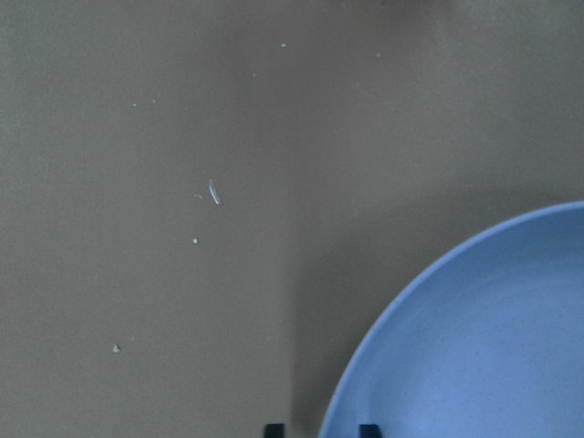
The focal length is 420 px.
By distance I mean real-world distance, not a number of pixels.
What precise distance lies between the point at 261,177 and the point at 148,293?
66 mm

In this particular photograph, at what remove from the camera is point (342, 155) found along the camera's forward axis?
0.180 metres

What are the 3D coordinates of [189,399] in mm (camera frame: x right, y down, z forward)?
(-41, 70, 168)

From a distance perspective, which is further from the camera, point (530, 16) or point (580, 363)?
point (530, 16)

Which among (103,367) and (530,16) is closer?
(103,367)

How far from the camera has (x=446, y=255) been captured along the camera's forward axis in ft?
0.534

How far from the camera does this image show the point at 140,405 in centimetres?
16.7

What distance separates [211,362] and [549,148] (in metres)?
0.169

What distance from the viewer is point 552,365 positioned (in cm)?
16.9

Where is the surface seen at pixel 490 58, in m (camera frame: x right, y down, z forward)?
(0.087, -0.072, 0.187)

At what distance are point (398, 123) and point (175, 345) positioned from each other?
131 millimetres

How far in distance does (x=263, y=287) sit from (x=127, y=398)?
0.224 ft

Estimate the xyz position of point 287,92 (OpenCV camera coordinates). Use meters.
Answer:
(-0.002, -0.055, 0.182)

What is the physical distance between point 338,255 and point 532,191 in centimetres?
8.8

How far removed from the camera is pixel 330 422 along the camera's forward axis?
0.144 metres

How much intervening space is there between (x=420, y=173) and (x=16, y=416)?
18.9 cm

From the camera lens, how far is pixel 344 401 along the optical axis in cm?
15.3

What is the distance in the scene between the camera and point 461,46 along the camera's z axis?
0.187 metres

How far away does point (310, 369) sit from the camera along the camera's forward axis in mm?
170

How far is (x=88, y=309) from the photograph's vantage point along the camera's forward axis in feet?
0.558
